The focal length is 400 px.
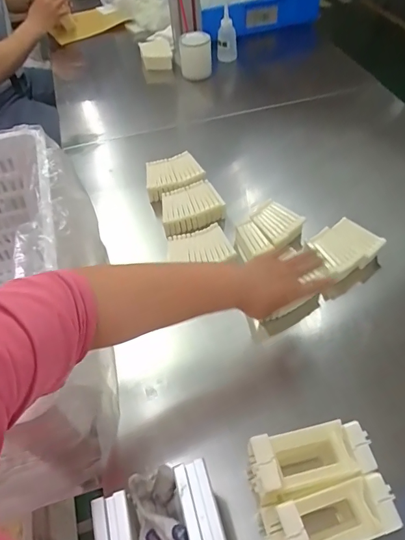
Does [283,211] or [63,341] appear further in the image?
[283,211]

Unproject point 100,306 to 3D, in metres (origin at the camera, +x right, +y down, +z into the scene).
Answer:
(-0.090, 0.032, 0.356)

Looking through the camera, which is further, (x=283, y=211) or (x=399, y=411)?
(x=399, y=411)

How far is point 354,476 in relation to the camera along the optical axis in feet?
1.32

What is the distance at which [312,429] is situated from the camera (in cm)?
42.3

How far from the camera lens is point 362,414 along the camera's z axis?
213.4 cm

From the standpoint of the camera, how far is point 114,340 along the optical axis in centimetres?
37.7

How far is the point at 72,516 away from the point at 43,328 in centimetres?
96.8

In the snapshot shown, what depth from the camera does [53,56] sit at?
4.877 ft

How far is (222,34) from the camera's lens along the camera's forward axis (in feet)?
3.59

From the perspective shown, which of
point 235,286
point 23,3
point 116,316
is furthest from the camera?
point 23,3

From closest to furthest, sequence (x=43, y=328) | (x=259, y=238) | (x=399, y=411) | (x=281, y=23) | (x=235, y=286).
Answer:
(x=43, y=328) → (x=235, y=286) → (x=259, y=238) → (x=281, y=23) → (x=399, y=411)

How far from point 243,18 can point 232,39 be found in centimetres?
11.9

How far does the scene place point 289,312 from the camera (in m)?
0.61

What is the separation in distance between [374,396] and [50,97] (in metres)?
2.12

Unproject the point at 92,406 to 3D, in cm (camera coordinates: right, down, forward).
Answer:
(-12.8, 15.9, 46.8)

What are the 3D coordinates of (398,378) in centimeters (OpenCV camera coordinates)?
(104.8, 58.2, 214.1)

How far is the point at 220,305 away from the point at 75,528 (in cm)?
92.7

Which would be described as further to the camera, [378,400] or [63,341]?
[378,400]

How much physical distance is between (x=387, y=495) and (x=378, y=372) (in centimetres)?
201.6

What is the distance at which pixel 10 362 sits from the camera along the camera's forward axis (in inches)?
9.51

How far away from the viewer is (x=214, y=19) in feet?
3.73

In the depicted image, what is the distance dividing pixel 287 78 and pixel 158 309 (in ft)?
4.73
